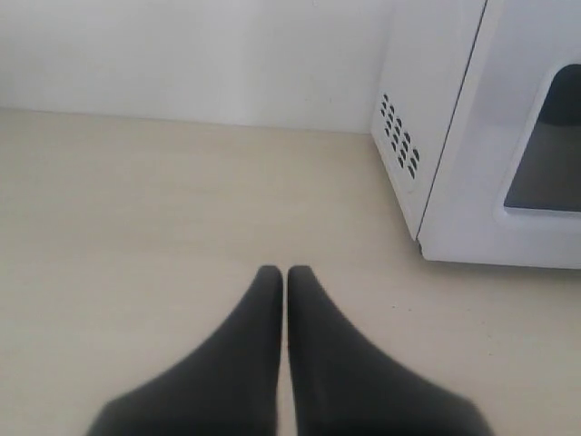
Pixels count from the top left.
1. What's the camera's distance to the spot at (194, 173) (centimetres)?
About 56.5 cm
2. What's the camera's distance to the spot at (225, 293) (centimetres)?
About 38.6 cm
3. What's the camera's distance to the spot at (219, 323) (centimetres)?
About 35.7 cm
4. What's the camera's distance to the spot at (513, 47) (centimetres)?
About 31.5 cm
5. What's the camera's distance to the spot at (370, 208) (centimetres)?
About 52.2 cm
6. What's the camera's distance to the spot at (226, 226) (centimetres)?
About 47.1 cm
